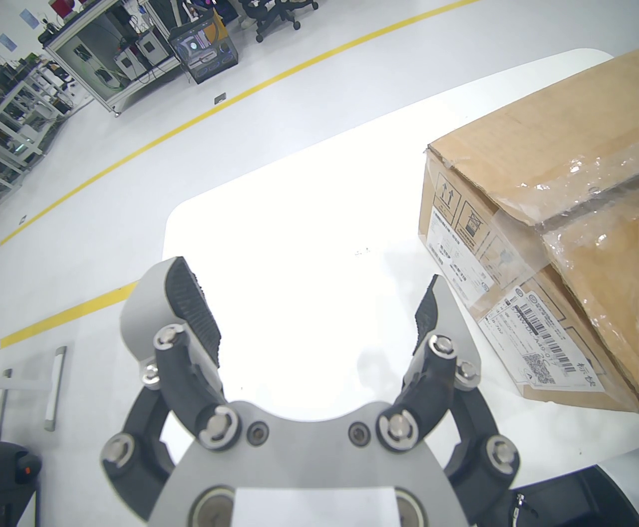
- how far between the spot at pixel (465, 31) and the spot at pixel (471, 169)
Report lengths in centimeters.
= 214.7
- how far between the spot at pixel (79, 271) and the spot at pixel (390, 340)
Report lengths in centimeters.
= 217.2
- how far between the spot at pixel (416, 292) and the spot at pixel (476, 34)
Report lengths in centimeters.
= 211.6
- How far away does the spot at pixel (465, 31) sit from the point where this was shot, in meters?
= 1.444
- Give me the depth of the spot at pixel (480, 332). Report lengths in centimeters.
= 28.5
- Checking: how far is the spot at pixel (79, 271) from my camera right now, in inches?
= 63.2
